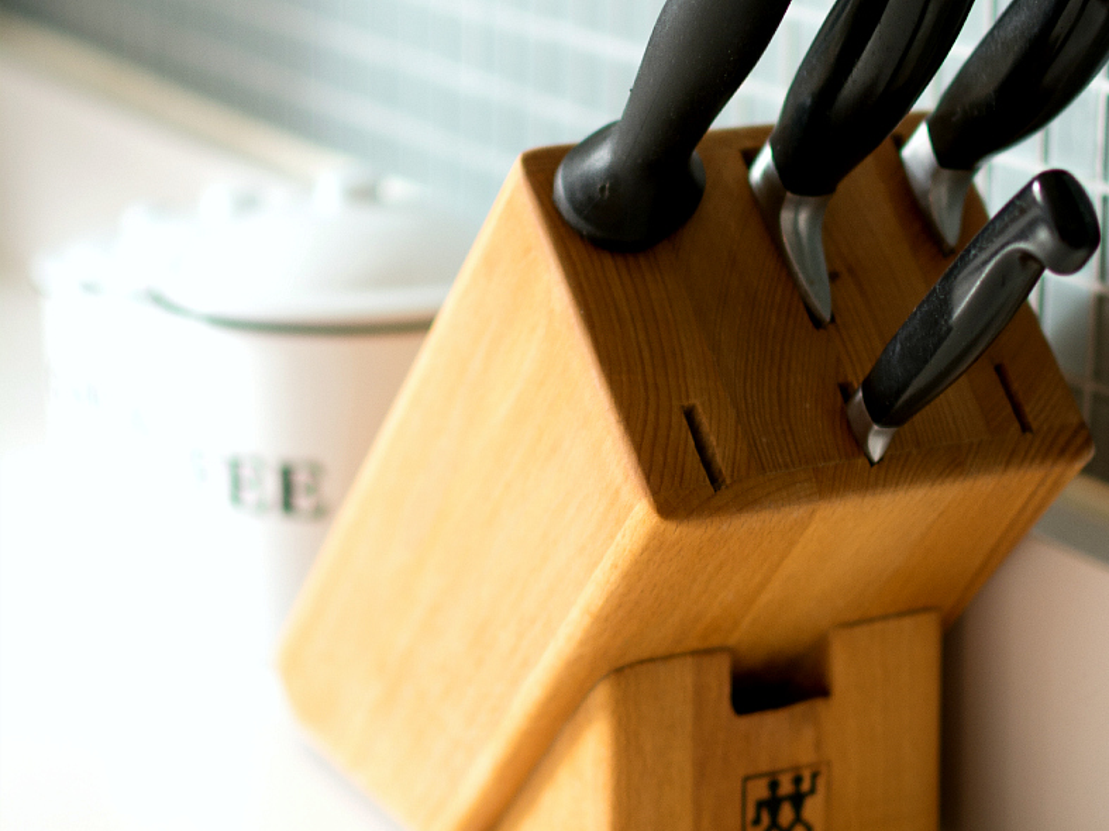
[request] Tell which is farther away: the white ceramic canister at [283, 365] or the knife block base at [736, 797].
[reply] Looks like the white ceramic canister.
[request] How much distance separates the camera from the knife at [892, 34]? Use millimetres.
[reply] I'd estimate 958 mm.
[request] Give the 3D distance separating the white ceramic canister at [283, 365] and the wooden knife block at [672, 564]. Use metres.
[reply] It's about 0.282 m.
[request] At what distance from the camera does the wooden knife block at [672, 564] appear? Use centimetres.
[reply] Looks like 99.7 cm.
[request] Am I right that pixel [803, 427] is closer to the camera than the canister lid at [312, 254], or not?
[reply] Yes
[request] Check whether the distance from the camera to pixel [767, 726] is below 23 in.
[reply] No
